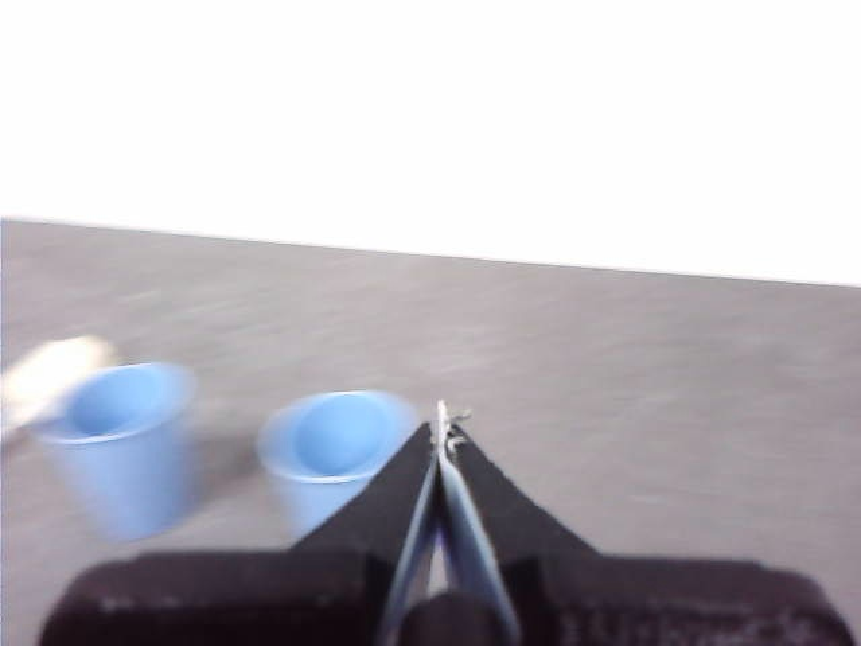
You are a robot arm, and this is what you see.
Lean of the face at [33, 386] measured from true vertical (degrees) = 14
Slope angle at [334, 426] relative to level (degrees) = 81
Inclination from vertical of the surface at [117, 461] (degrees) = 8
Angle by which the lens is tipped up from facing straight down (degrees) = 58
